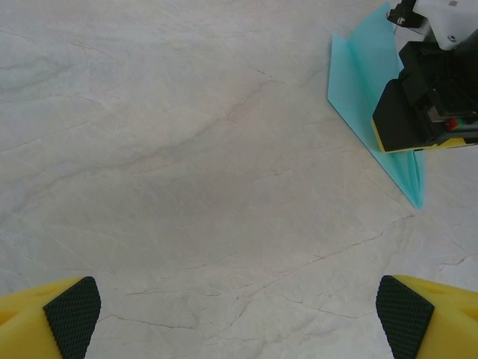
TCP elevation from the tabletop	0.14 metres
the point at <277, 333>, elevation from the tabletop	0.00 metres
